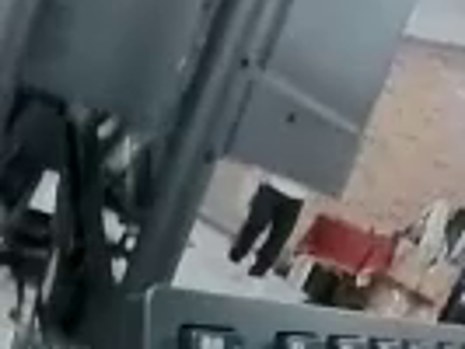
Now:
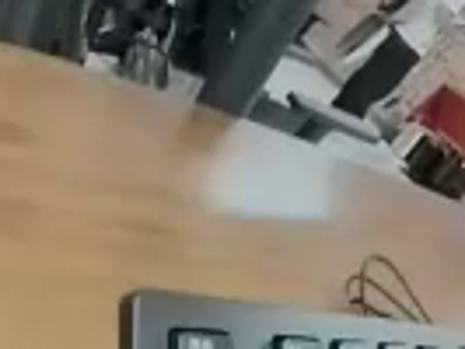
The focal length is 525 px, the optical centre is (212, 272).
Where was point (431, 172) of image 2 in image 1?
[331, 295]
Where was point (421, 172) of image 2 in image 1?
[321, 297]
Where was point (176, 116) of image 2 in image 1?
out of view
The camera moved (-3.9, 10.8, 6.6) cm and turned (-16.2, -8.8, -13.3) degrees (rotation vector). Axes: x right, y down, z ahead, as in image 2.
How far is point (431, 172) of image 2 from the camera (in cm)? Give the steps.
Match in image 1: (331, 295)
Lens distortion: too large to triangulate
Depth ≈ 378.3 cm
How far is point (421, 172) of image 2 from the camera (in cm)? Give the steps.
Match in image 1: (321, 297)
Lens distortion: too large to triangulate
Depth ≈ 384.6 cm
